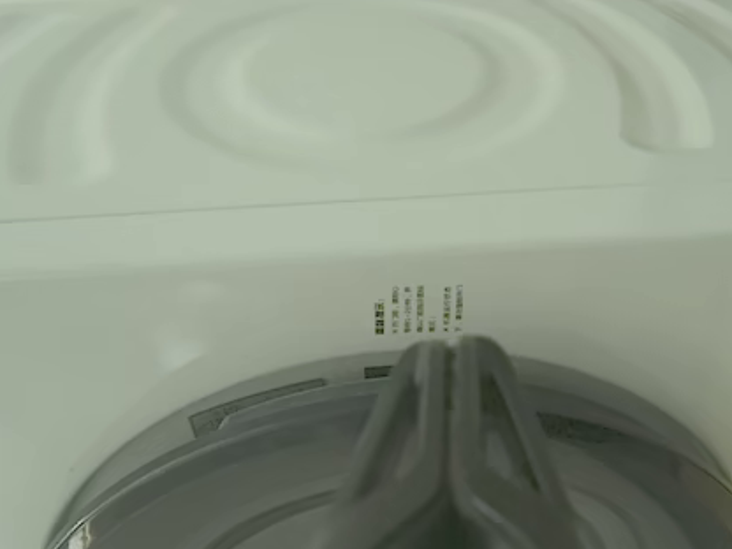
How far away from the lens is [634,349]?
0.451m

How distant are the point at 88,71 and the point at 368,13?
0.674 feet

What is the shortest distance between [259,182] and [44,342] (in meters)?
0.127

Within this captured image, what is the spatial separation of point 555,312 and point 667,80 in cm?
21.3

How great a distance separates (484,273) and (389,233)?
0.050m

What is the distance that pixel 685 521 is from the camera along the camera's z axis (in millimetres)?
471

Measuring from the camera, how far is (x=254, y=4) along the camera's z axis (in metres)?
0.672

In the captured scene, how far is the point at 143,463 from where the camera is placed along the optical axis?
1.505 feet

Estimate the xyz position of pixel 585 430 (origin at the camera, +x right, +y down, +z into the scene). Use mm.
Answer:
(108, 77, 422)

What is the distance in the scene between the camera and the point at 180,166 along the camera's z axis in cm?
46.7

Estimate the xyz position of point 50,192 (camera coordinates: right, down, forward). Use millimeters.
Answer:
(-158, -41, 456)

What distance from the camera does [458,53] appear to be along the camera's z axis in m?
0.589

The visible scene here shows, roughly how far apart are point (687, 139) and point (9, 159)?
37.4 centimetres

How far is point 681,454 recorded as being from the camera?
44.7 centimetres

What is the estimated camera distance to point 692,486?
0.453 m

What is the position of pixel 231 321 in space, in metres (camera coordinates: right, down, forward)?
(-0.064, 0.023, 0.432)

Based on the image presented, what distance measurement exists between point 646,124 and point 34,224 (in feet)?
1.101

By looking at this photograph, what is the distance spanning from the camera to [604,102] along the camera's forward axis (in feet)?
1.719
